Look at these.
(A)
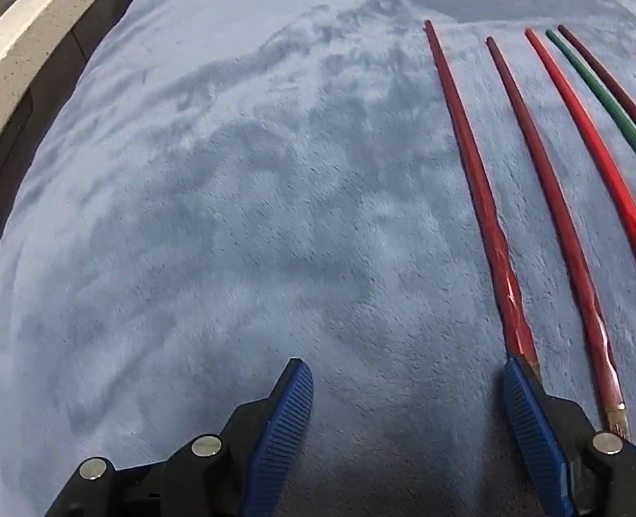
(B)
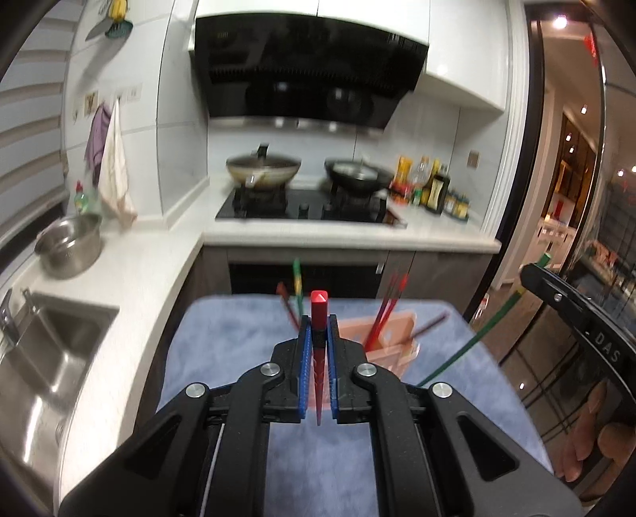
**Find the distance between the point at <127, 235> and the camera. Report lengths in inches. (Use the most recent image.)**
26.4

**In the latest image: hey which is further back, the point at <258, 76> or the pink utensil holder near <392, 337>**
point at <258, 76>

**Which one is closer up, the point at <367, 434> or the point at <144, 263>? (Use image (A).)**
point at <367, 434>

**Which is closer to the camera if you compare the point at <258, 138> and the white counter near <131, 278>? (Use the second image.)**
white counter near <131, 278>

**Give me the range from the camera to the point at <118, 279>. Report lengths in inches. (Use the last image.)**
19.1

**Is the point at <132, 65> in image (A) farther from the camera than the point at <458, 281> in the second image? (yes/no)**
No

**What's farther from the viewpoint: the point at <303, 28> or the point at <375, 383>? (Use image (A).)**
point at <303, 28>

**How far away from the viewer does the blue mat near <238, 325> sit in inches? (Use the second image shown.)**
20.0

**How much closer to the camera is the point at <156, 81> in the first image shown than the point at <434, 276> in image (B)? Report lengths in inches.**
31.2

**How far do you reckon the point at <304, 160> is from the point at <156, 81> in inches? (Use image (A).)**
5.2

